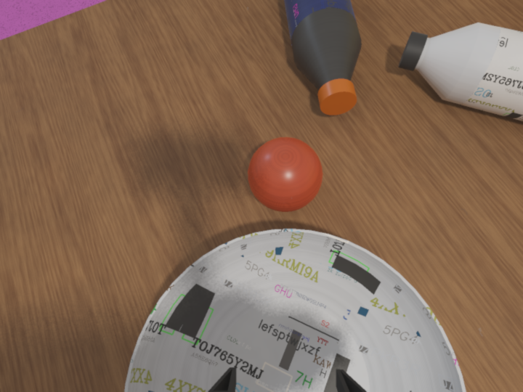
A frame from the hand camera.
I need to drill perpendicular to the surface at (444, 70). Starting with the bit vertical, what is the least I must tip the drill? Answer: Approx. 71°.
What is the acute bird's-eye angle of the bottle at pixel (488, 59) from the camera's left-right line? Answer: Approx. 22°.
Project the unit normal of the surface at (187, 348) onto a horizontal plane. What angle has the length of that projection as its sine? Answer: Approx. 38°.
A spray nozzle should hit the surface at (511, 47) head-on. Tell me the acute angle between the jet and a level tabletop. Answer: Approx. 77°.
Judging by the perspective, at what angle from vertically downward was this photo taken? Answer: Approx. 23°.
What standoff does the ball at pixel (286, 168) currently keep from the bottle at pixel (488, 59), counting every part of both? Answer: Approx. 4.6 inches.
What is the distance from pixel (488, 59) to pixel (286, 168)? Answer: Approx. 7.0 inches.
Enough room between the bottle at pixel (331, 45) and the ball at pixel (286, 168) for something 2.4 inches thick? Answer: No.
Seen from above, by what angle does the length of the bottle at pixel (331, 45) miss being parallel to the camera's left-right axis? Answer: Approx. 85°.
